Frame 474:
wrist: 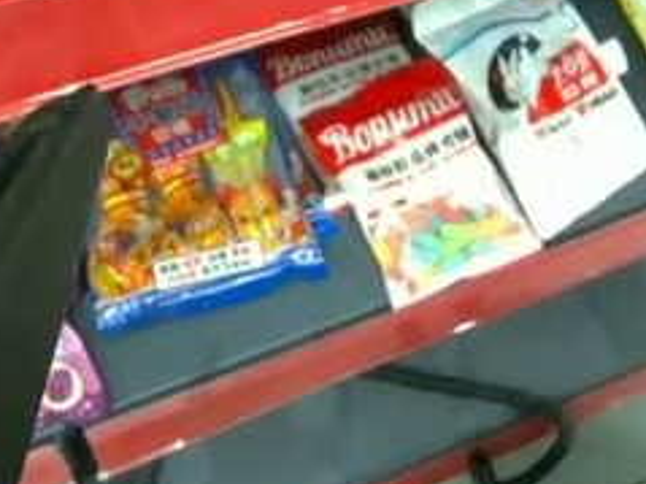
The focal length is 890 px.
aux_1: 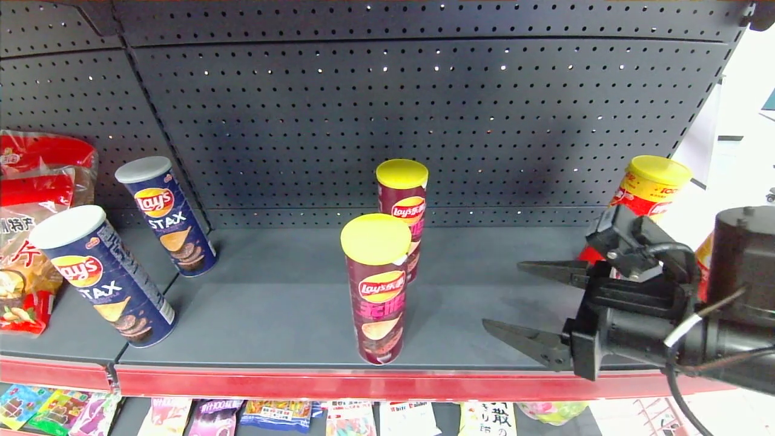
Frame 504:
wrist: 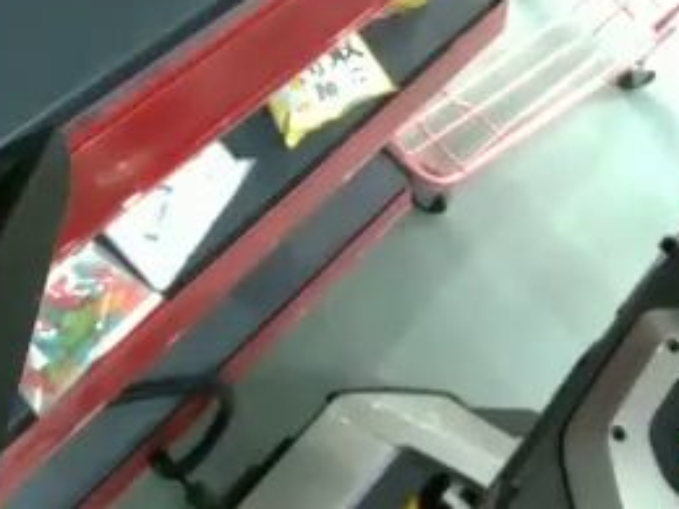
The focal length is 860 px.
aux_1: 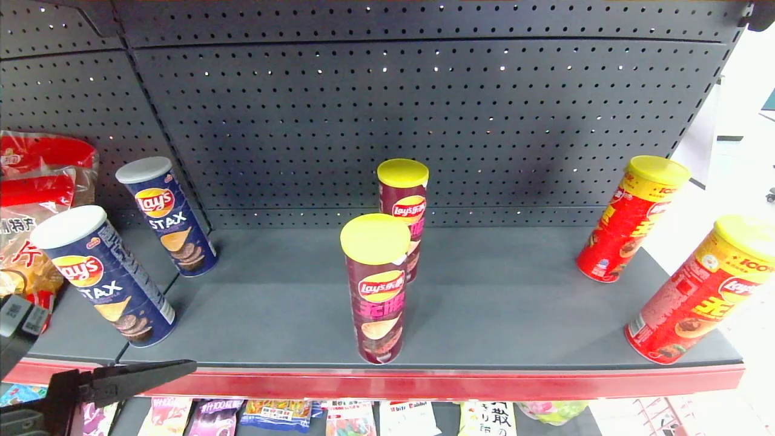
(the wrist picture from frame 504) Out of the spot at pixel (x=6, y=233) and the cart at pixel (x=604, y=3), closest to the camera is the spot at pixel (x=6, y=233).
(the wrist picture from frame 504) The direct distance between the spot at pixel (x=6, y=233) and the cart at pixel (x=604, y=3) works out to 161 cm.
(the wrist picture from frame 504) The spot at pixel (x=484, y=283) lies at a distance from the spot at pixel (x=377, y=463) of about 46 cm.
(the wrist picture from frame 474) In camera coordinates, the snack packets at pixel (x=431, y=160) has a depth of 66 cm.
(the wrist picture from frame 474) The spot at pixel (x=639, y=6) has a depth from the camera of 75 cm.
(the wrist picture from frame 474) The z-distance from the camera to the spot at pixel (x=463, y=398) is 103 cm.
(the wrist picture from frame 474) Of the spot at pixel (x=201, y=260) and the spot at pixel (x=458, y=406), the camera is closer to the spot at pixel (x=201, y=260).
